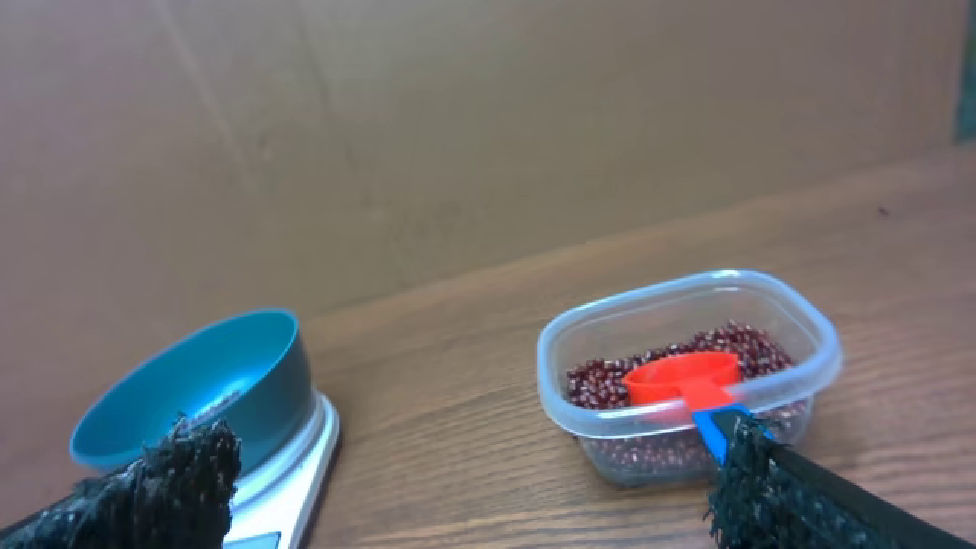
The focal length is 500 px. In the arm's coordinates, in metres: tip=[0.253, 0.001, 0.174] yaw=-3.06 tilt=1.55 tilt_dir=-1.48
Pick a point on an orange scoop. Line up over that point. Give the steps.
Orange scoop: at (706, 378)
Going straight down, the gripper lands: below the picture
Gap right in the picture ≈ 0.084 m
Gap up in the picture ≈ 0.134 m
Picture right, in the arm's axes = (cos(yaw), sin(yaw)) = (cos(-3.06), sin(-3.06)) = (-0.997, -0.082)
Picture up, in the arm's axes = (-sin(yaw), cos(yaw)) = (0.082, -0.997)
Move = gap right × picture right + gap up × picture up = 0.084 × (-0.997, -0.082) + 0.134 × (0.082, -0.997) = (-0.073, -0.140) m
New position = tip + move = (0.253, 0.001) + (-0.073, -0.140) = (0.180, -0.139) m
Distance to move = √((-0.073)² + (-0.140)²) = 0.158 m
Lined up before the move (within 0.02 m)? 0.158 ≥ 0.02, so no
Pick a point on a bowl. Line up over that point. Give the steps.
Bowl: at (229, 374)
Going straight down, the gripper lands: below the picture
Gap right in the picture ≈ -0.285 m
Gap up in the picture ≈ 0.293 m
Picture right, in the arm's axes = (cos(yaw), sin(yaw)) = (cos(-3.06), sin(-3.06)) = (-0.997, -0.082)
Picture up, in the arm's axes = (-sin(yaw), cos(yaw)) = (0.082, -0.997)
Move = gap right × picture right + gap up × picture up = -0.285 × (-0.997, -0.082) + 0.293 × (0.082, -0.997) = (0.308, -0.269) m
New position = tip + move = (0.253, 0.001) + (0.308, -0.269) = (0.561, -0.268) m
Distance to move = √(0.308² + (-0.269)²) = 0.409 m
Lined up before the move (within 0.02 m)? 0.409 ≥ 0.02, so no
